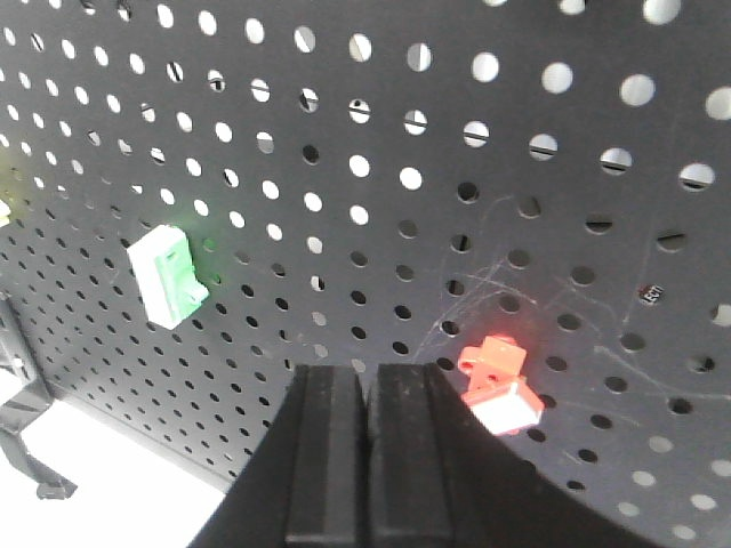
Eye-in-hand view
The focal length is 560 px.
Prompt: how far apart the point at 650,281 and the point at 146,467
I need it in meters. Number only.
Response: 0.330

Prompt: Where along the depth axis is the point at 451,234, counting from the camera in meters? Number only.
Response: 0.165

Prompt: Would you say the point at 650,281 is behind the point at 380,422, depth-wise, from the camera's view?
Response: Yes

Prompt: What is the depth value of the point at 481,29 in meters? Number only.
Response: 0.135

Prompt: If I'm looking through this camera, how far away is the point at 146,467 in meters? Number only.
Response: 0.363

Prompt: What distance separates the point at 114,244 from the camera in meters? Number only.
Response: 0.251

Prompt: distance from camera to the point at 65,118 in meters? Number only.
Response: 0.224

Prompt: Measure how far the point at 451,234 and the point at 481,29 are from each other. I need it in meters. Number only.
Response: 0.057

